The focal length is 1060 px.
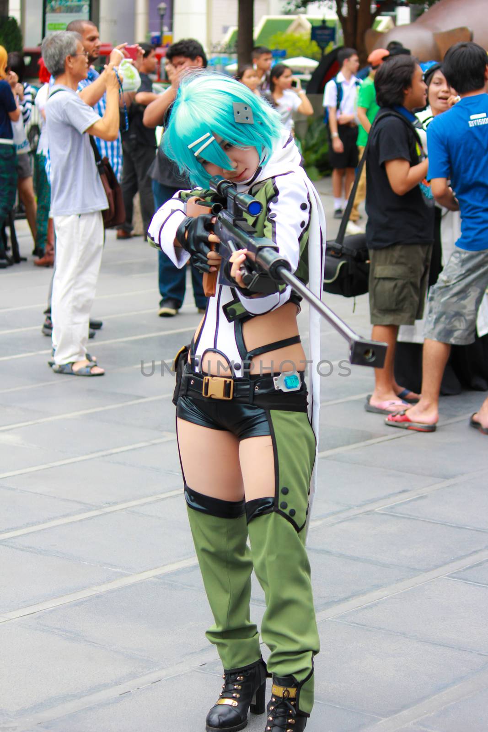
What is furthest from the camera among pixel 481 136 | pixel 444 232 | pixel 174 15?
pixel 174 15

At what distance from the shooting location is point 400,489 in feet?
17.1

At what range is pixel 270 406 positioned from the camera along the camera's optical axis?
2928 mm

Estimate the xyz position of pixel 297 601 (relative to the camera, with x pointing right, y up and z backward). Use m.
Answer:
(0.14, -0.63, -2.87)

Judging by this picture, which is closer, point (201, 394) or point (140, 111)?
point (201, 394)

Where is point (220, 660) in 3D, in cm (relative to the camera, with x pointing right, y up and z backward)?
(-8, -96, -347)

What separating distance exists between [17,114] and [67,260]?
13.4 feet

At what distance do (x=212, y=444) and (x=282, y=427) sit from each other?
218 mm

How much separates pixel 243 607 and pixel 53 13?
851 inches

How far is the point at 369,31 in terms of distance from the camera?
14.7 meters

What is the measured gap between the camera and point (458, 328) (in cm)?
606

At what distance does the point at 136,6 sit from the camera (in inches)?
2008

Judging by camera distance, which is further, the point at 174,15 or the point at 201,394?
the point at 174,15

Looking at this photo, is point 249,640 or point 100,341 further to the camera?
point 100,341

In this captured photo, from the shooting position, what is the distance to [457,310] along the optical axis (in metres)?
6.05

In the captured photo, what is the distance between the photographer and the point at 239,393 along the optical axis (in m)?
2.93

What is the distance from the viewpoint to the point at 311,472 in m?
3.09

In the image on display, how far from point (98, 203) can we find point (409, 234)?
224 cm

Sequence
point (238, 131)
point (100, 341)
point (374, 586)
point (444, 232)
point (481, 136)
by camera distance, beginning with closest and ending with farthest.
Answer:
point (238, 131), point (374, 586), point (481, 136), point (444, 232), point (100, 341)

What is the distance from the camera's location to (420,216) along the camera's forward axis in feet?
20.6

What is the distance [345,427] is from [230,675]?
333 centimetres

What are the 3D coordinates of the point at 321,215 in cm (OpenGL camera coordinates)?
(22, 43, -302)

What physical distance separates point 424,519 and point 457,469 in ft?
2.72
